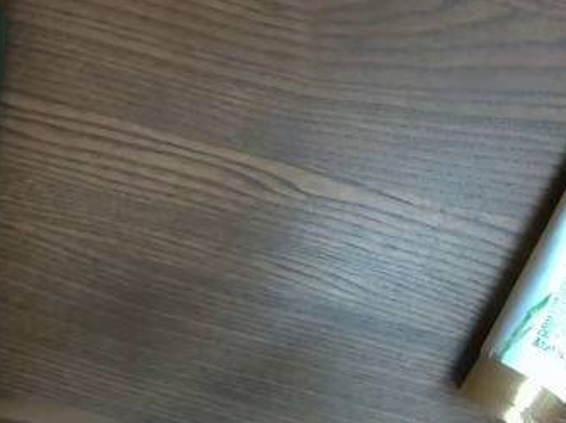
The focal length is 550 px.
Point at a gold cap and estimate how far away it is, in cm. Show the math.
Pixel: (505, 394)
Edge pixels: (471, 372), (552, 422)
Apparent size = √((552 - 471)² + (422 - 372)²) = 95 px
Real size ≈ 4.7 cm
Depth = focal length · real size / apparent size = 550 · 4.7 / 95 = 27.2 cm
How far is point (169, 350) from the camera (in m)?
0.309
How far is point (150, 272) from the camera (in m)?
0.308
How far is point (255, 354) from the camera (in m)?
0.310
